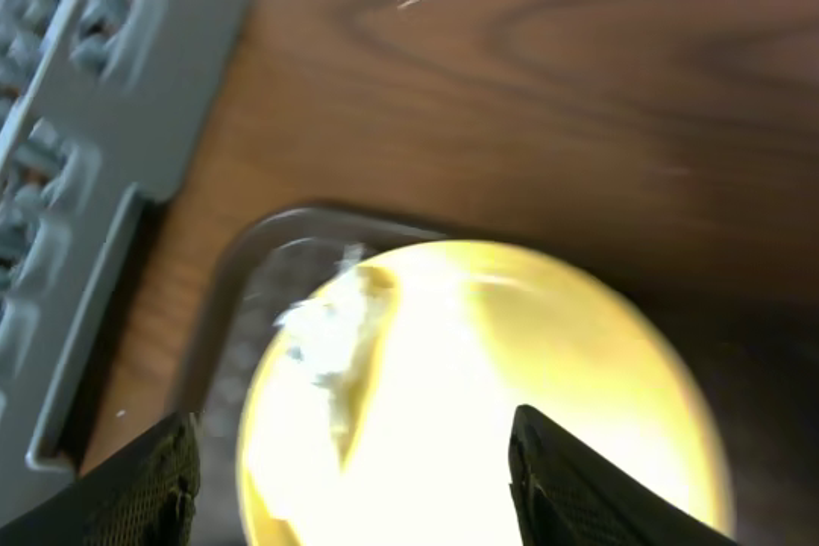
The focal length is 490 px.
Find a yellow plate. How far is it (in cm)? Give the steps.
Location: (501, 378)
Edges: (247, 392), (699, 392)
Size in the image = 699 − 247 = 452 px
Actual size ≈ 18.4 cm
Depth = focal length × actual size ÷ size in the image = 490 × 18.4 ÷ 452 = 19.9 cm
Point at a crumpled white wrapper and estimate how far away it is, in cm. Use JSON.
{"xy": [326, 319], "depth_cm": 21.7}
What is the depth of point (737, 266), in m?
0.211
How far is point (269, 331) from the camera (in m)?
0.253
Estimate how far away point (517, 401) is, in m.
0.213
